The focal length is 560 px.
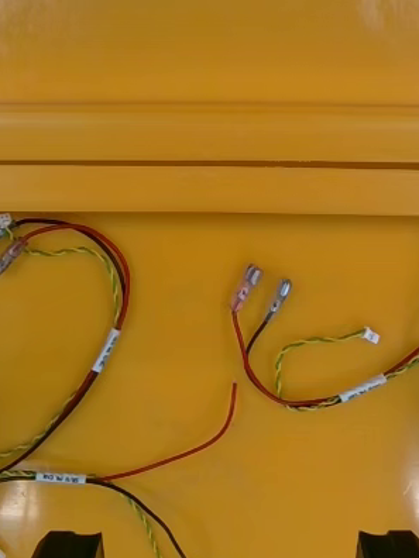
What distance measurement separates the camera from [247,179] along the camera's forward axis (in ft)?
0.588

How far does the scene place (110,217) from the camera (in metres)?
0.248

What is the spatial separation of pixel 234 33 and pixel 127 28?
44 millimetres

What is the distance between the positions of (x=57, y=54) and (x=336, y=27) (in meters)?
0.115

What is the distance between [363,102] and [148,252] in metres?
0.114

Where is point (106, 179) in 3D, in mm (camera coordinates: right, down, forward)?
(-33, -32, 181)

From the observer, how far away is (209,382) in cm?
26.9

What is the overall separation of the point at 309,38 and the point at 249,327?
0.128 metres

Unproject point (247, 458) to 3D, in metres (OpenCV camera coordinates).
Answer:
(0.019, 0.091, 0.280)

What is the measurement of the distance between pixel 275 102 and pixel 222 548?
22.8cm

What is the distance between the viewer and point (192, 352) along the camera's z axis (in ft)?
0.869

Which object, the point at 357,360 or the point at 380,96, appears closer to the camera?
the point at 380,96

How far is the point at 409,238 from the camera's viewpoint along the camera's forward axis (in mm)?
249

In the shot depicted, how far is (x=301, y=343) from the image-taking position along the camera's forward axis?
26.2 cm

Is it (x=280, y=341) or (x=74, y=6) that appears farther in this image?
(x=280, y=341)

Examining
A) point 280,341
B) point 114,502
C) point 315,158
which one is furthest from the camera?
point 114,502

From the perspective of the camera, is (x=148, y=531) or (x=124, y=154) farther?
(x=148, y=531)

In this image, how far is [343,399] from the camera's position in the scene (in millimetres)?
265

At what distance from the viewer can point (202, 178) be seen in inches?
7.07

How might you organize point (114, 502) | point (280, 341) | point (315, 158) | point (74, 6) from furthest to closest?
1. point (114, 502)
2. point (280, 341)
3. point (74, 6)
4. point (315, 158)

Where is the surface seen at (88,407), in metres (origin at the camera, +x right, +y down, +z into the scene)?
(-0.059, 0.063, 0.273)

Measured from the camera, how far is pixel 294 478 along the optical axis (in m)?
0.283

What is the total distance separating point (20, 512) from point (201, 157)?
0.711ft
